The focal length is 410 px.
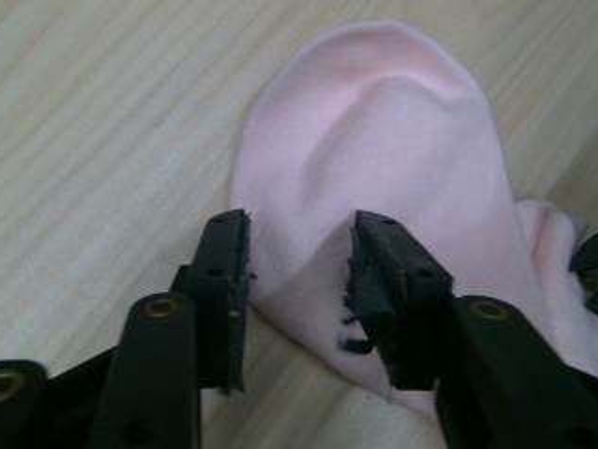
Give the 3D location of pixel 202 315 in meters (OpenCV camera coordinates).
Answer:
(-0.017, 0.016, 0.070)

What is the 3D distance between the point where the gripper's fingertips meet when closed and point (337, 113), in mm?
41

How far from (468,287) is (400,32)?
0.246 feet

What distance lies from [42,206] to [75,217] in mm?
11

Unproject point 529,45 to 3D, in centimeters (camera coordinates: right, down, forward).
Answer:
(8.3, -6.4, 15.2)

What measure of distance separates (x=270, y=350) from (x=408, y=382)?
0.048 meters

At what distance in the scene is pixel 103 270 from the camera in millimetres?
113

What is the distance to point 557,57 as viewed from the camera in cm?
15.3

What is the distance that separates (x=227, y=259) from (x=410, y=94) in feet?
0.233

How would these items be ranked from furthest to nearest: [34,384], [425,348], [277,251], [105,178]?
[105,178] > [277,251] > [425,348] > [34,384]

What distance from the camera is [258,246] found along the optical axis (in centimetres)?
10.0

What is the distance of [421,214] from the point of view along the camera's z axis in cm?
10.6

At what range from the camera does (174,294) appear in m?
0.069

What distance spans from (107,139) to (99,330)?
0.058m

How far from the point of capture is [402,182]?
0.340ft

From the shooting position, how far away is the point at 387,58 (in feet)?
0.398

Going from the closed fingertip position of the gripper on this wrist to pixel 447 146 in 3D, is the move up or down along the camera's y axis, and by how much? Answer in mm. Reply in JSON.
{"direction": "up", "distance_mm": 28}

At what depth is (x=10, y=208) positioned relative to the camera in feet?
0.372

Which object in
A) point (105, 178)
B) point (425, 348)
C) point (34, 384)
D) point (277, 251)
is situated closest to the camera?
point (34, 384)

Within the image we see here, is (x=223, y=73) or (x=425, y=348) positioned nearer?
(x=425, y=348)

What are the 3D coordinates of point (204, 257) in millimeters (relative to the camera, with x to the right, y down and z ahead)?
(-18, 6, 77)

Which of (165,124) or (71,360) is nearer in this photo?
(71,360)

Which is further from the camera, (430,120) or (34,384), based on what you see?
(430,120)

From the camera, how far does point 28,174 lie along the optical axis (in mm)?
117

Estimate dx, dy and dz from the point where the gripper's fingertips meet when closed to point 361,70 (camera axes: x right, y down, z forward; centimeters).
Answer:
(1.8, -5.3, 0.6)

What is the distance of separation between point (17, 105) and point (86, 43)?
3.0cm

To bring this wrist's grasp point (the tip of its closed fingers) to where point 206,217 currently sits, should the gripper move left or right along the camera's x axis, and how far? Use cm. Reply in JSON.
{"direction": "left", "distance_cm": 2.8}
